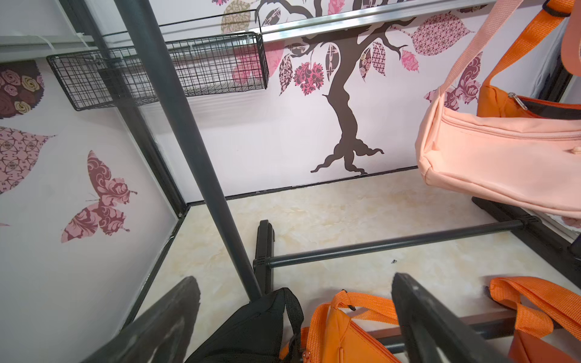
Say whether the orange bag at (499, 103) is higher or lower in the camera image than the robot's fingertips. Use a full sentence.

The orange bag at (499, 103) is higher in the camera image.

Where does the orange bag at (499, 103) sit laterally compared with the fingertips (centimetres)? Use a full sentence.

The lateral move that lines the hand up with the orange bag at (499, 103) is 30.0 centimetres to the right.

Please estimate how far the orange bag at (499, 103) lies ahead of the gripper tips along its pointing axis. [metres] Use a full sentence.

Looking down the gripper's axis, the fingertips are behind the orange bag at (499, 103) by 0.242 metres.

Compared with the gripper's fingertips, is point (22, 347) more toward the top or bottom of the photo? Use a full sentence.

Point (22, 347) is nearer the bottom of the photo than the gripper's fingertips.

